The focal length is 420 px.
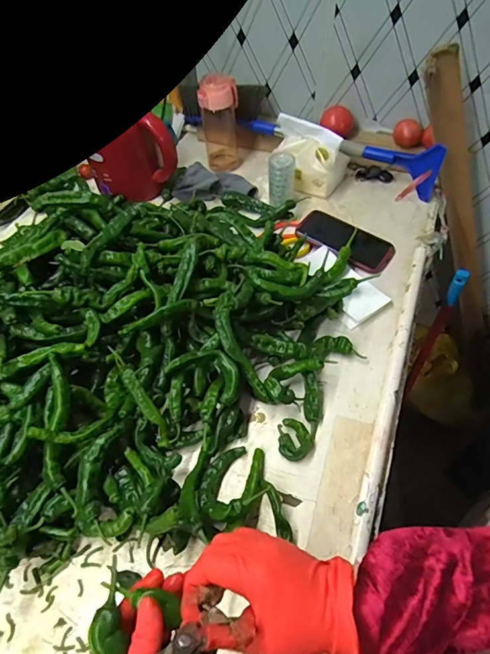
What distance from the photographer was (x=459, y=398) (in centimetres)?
126.6

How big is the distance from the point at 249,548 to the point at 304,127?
2.551ft

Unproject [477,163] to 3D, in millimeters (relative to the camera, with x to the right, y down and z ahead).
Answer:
(523, -367, 942)

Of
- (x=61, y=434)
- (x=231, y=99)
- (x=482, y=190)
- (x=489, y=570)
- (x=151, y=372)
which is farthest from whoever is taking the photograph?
(x=482, y=190)

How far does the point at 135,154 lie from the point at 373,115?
0.532 metres

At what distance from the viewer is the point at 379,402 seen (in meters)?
0.581

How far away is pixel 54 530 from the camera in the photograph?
47.6 centimetres

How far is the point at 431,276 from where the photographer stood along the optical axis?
48.24 inches

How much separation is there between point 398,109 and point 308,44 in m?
0.237

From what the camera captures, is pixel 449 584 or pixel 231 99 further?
pixel 231 99

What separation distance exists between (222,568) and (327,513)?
0.231m

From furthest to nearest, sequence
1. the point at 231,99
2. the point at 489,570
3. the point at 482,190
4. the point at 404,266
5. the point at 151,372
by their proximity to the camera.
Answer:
1. the point at 482,190
2. the point at 231,99
3. the point at 404,266
4. the point at 151,372
5. the point at 489,570

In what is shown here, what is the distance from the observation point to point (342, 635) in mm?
297

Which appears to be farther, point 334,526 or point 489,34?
point 489,34

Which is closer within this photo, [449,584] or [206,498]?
[449,584]

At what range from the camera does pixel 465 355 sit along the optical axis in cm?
136.2

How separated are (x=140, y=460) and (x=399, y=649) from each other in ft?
1.139

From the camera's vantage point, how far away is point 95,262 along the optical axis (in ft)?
1.934

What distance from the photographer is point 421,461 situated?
1.310 meters

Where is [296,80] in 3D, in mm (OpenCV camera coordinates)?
(116, -555, 945)

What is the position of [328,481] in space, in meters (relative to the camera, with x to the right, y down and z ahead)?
(0.105, 0.194, 0.526)

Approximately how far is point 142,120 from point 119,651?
78.3 cm

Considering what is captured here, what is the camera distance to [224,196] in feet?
2.831
